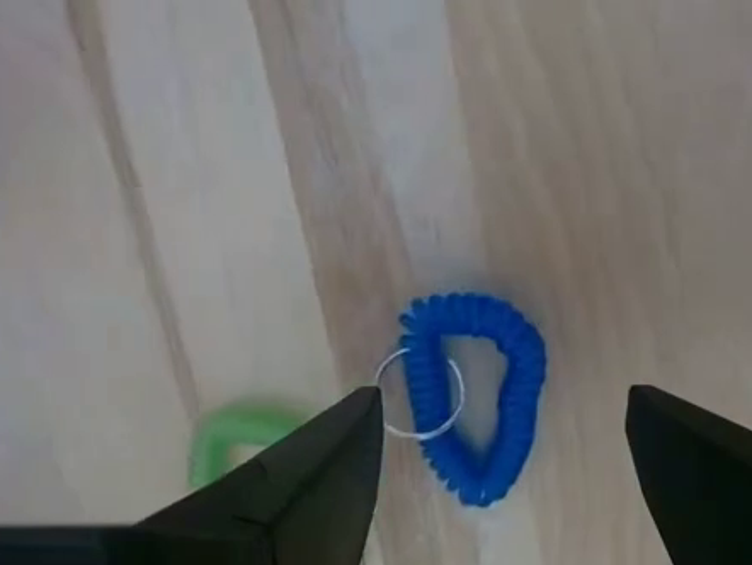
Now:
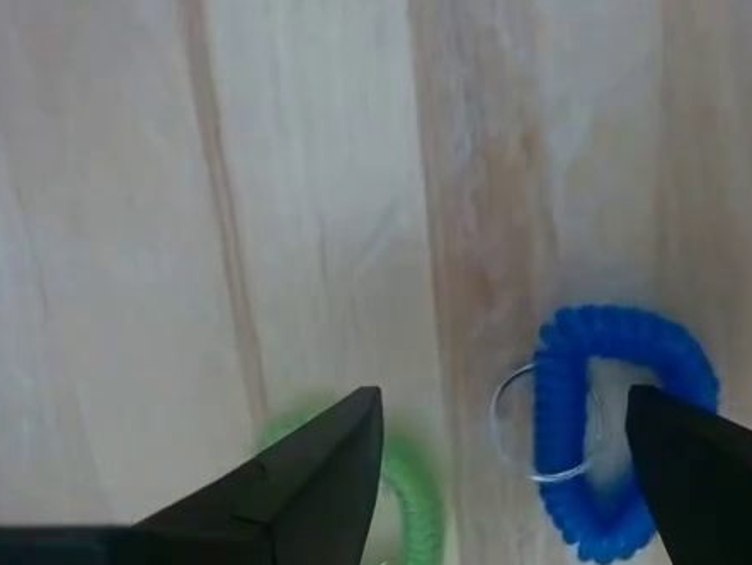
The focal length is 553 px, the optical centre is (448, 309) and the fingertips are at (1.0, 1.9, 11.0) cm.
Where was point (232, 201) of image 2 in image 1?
[153, 244]
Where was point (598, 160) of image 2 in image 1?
[429, 185]
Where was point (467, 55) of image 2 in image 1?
[316, 112]
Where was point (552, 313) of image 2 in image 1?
[408, 303]
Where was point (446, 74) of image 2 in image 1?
[303, 127]
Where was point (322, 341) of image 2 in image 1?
[236, 347]
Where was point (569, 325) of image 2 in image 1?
[423, 312]
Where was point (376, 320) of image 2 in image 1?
[277, 325]
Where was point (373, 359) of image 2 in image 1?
[278, 357]
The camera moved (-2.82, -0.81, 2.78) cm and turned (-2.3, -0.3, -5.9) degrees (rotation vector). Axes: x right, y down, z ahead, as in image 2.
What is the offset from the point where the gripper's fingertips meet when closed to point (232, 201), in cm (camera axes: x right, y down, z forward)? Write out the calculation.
Match in image 1: (153, 244)
Lens distortion: small
With the camera's turn undone = (153, 244) rotated by (2.3, 0.3, 5.9) degrees = (164, 192)
Parallax in x = 164 − 232 = -68 px
Pixels from centre = 164 − 448 = -284 px
Depth = (focal length × move right − pixels from centre × move ahead) / parallax = (553 × (-2.82) − (-284) × 2.78) / (-68) = (-1559.46 − (-789.52)) / (-68) = -769.94 / (-68) = 11.3 cm
Right of the camera = (x − centre x) × depth / focal length = (232 − 448) × 11.3 / 553 = -4.4 cm
Down from the camera = (y − centre y) × depth / focal length = (201 − 309) × 11.3 / 553 = -2.2 cm
Offset = (right, down, depth) − fingertips = (-4.4, -2.2, 11.3) − (1.0, 1.9, 11.0) = (-5.4, -4.1, 0.3) cm
Between the fingers? no
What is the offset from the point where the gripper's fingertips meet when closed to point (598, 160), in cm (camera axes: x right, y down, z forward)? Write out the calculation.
Match in image 1: (429, 185)
Lens distortion: small
With the camera's turn undone = (429, 185) rotated by (2.3, 0.3, 5.9) degrees = (446, 160)
Parallax in x = 446 − 598 = -152 px
Pixels from centre = 446 − 448 = -2 px
Depth = (focal length × move right − pixels from centre × move ahead) / parallax = (553 × (-2.82) − (-2) × 2.78) / (-152) = (-1559.46 − (-5.56)) / (-152) = -1553.9 / (-152) = 10.2 cm
Right of the camera = (x − centre x) × depth / focal length = (598 − 448) × 10.2 / 553 = 2.8 cm
Down from the camera = (y − centre y) × depth / focal length = (160 − 309) × 10.2 / 553 = -2.7 cm
Offset = (right, down, depth) − fingertips = (2.8, -2.7, 10.2) − (1.0, 1.9, 11.0) = (1.8, -4.6, -0.8) cm
Between the fingers? no
